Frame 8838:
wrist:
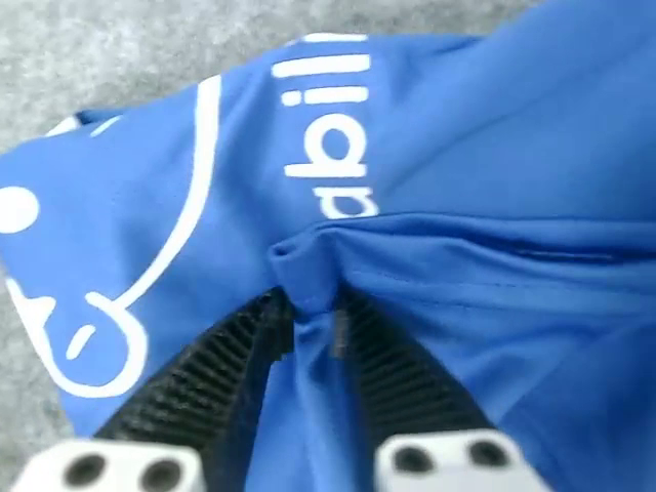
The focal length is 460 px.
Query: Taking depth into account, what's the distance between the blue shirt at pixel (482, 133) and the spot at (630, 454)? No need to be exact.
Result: roughly 96 mm
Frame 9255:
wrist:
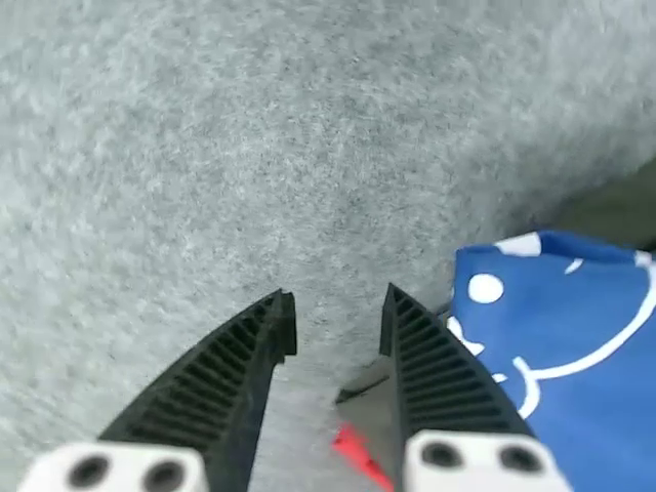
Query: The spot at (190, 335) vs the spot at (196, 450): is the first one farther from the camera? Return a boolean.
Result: true
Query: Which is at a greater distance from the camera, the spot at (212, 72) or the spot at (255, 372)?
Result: the spot at (212, 72)
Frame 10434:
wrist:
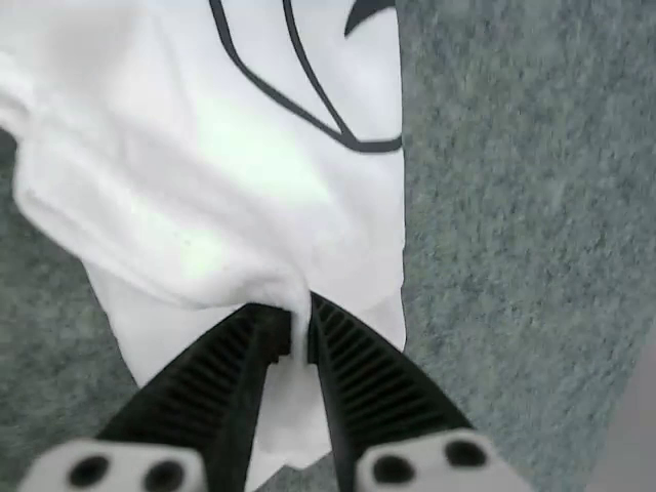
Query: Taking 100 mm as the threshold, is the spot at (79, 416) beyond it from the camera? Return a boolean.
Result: true
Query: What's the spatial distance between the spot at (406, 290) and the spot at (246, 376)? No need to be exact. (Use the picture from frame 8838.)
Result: roughly 51 mm
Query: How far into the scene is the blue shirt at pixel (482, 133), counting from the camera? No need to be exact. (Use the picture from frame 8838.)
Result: roughly 114 mm
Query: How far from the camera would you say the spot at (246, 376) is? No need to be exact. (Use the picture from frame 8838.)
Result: roughly 98 mm
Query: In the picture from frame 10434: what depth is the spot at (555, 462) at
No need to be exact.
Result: roughly 325 mm
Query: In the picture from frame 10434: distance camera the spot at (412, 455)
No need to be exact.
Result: roughly 75 mm
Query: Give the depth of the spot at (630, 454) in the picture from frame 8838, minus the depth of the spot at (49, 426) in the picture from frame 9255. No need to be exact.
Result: -113 mm
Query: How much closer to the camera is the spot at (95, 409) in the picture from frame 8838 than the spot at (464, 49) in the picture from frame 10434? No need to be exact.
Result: 34 mm
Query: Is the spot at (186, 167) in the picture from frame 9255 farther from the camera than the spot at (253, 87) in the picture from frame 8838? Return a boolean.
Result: true
